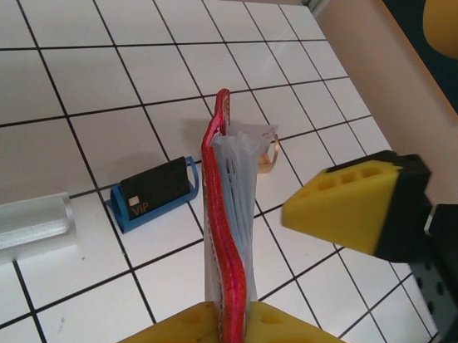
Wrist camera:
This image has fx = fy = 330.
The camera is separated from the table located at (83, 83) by 16.5 inches.
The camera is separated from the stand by 13.8 inches.
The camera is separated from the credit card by 14.6 inches.
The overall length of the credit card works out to 3.1 inches.
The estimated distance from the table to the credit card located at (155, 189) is 7.0 inches.
